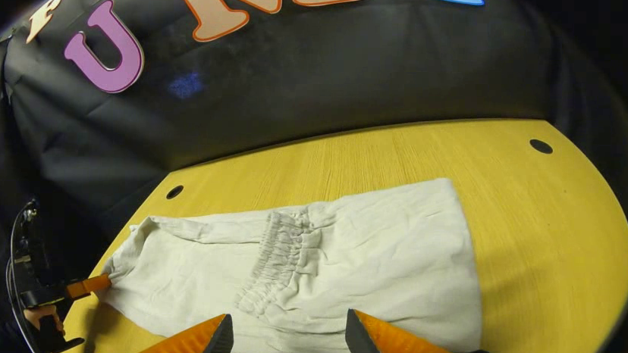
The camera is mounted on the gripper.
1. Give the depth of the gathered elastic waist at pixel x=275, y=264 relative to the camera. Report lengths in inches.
9.5
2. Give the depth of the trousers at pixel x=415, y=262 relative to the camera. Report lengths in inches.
8.0
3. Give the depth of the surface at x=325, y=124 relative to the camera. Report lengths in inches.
22.5
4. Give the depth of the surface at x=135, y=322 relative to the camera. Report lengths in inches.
8.9
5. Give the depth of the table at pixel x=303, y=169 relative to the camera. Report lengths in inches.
19.5
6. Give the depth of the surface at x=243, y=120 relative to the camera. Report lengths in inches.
21.9
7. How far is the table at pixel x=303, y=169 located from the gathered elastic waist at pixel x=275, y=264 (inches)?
11.1
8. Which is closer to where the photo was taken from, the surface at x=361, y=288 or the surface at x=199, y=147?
surface at x=361, y=288
